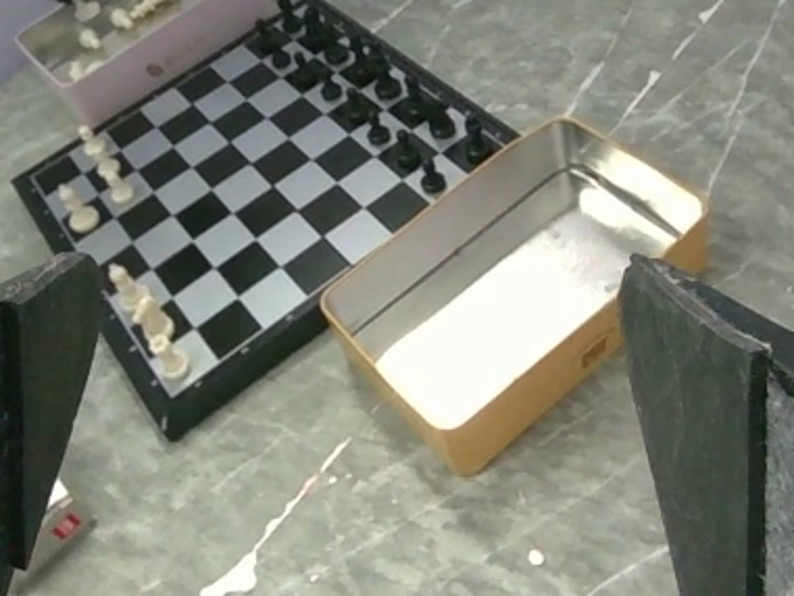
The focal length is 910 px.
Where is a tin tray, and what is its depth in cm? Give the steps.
Pixel: (469, 313)
Opposite edges: (448, 192), (599, 361)
Span in pixels = sqrt((599 - 448)^2 + (361 - 192)^2) = 227 px
Real span: about 12.9 cm
Depth = focal length * real span / span in pixels = 910 * 12.9 / 227 = 51.7 cm
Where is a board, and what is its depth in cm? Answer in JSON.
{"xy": [274, 194], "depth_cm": 60.3}
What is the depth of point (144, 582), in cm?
45.6
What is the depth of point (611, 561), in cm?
41.2
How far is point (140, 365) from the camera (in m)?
0.53
